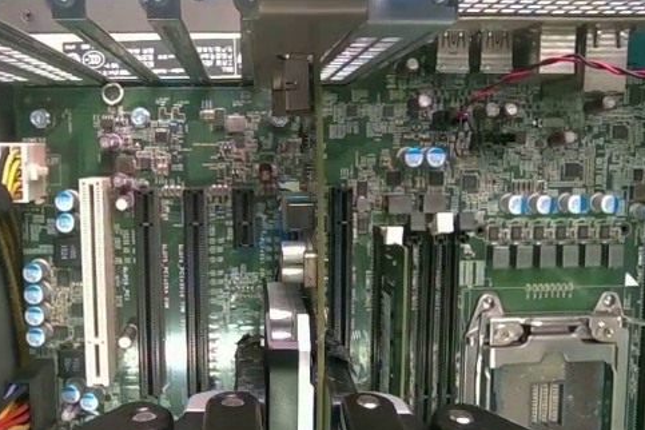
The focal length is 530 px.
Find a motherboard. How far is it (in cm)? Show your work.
Position in the image: (492, 221)
Opposite edges: (22, 221), (644, 273)
Size in pixels = √((644 − 22)² + (273 − 221)²) = 624 px
Real size ≈ 27.5 cm
Depth = focal length × real size / size in pixels = 530 × 27.5 / 624 = 23.4 cm
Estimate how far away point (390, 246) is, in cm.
21.0
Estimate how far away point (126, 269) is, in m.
0.226
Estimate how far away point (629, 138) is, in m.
0.230
